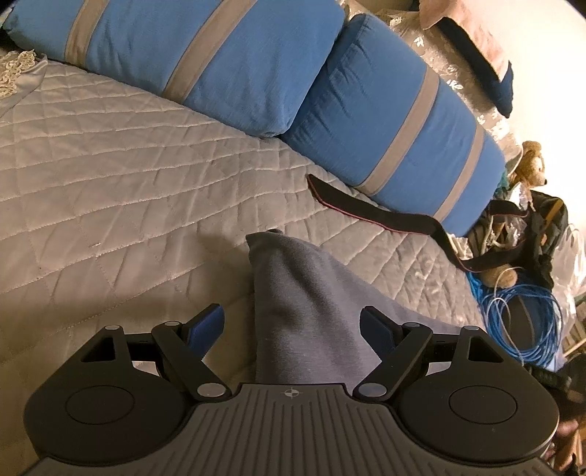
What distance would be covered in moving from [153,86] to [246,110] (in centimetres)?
15.8

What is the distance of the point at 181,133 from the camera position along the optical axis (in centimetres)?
32.7

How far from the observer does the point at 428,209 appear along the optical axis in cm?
57.7

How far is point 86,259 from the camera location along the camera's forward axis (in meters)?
0.160

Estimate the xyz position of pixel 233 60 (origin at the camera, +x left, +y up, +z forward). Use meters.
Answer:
(0.086, 0.278, 0.330)

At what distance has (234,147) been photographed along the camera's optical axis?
364mm

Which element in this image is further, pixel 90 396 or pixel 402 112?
pixel 402 112

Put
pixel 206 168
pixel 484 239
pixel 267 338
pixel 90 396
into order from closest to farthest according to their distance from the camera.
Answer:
pixel 90 396, pixel 267 338, pixel 206 168, pixel 484 239

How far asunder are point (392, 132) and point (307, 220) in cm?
26.6

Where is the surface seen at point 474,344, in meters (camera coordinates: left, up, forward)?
(-0.067, -0.035, 0.078)

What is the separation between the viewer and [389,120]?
44.8cm

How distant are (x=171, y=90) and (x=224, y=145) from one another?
0.446ft

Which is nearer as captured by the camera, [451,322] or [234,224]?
[234,224]

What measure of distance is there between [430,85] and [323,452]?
607mm

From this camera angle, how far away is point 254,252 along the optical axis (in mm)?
212

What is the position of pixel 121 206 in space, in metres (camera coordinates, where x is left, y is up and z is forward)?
(0.151, 0.036, 0.206)

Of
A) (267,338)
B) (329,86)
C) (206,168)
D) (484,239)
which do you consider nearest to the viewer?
(267,338)

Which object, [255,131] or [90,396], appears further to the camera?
[255,131]

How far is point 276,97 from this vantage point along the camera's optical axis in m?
0.386

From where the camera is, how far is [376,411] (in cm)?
5.3

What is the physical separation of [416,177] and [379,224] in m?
0.151

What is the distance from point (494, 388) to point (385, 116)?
49.6 centimetres

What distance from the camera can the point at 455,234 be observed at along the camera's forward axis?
0.650 m
